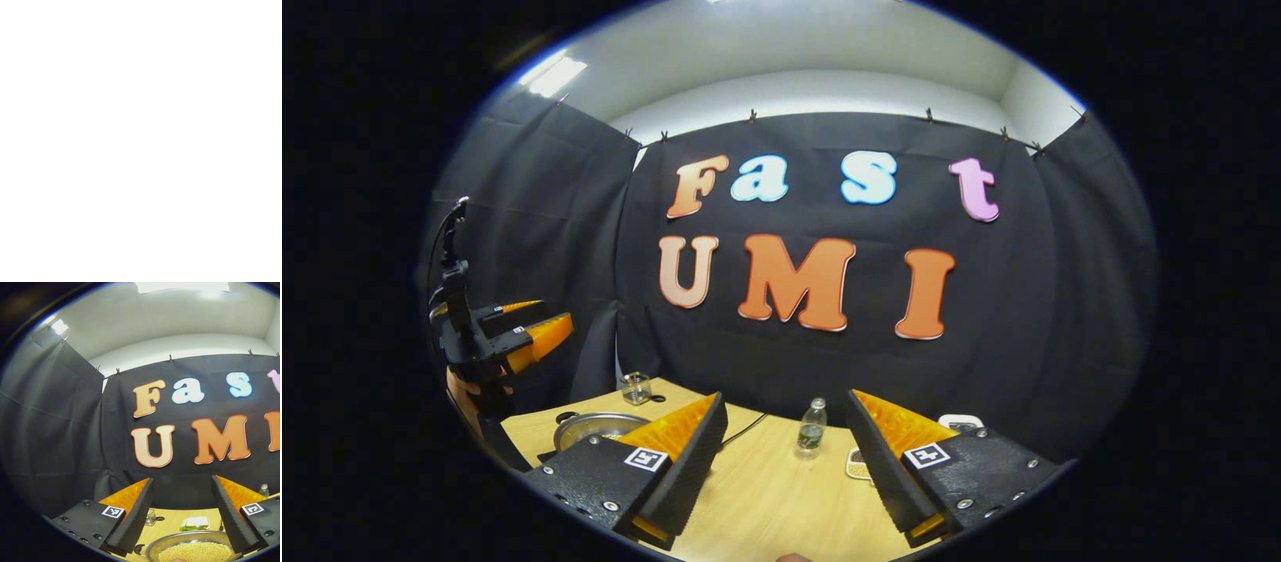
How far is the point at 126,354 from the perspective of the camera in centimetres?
170.3

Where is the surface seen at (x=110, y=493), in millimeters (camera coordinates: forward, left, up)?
(773, 268, -581)

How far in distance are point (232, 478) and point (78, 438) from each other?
980mm

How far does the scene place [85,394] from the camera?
83.1 cm

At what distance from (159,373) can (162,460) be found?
0.707 meters

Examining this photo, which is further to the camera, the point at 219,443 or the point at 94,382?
the point at 94,382

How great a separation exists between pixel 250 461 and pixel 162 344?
75.44 inches

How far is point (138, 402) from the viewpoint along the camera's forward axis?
0.892 metres

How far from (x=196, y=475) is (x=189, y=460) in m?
0.120

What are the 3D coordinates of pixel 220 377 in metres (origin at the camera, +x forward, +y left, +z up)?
(0.647, -0.510, 0.345)

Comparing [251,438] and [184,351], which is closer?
[251,438]

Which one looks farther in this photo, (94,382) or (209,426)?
(94,382)

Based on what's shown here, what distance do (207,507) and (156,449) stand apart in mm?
577

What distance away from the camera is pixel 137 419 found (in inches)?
34.26

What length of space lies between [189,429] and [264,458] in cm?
53.1

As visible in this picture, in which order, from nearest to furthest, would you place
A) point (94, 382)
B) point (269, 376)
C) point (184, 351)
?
1. point (269, 376)
2. point (94, 382)
3. point (184, 351)

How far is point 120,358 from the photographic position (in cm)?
174.2

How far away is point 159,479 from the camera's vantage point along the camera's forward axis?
0.726 meters

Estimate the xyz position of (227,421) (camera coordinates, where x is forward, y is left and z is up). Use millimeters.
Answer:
(578, -492, 2)

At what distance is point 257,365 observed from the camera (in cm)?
51.3

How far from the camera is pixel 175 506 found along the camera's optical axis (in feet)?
2.118

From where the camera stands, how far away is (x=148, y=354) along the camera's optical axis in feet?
5.045

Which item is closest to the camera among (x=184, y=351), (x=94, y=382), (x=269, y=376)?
(x=269, y=376)
